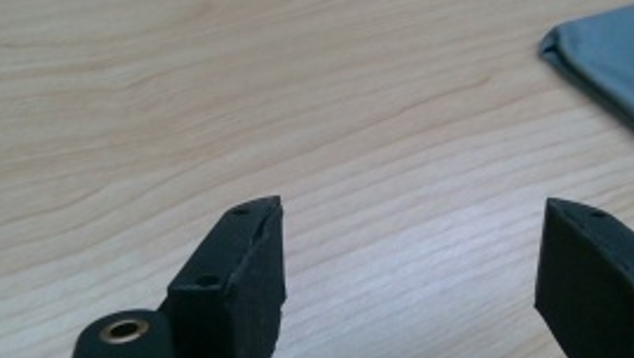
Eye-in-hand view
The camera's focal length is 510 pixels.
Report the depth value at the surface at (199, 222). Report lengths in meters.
~0.16 m
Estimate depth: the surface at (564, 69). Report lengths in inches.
~9 in
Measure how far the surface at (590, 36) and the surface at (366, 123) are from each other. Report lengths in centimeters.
~12 cm
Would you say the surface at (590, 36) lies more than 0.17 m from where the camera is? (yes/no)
Yes
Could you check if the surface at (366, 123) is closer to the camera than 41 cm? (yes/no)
Yes
